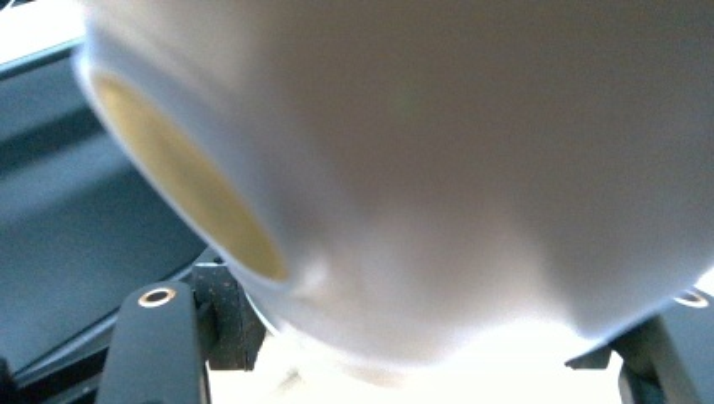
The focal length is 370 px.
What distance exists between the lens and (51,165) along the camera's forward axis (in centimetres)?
20.0

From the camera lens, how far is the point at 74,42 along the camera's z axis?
9.66 inches

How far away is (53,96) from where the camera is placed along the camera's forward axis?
0.756 feet

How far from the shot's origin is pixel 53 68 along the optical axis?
0.805 ft

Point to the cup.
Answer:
(438,169)

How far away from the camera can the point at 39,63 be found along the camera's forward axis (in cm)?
23.8

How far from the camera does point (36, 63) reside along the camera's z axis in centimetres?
23.5

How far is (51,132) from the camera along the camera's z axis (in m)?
0.214

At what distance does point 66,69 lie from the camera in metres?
0.246
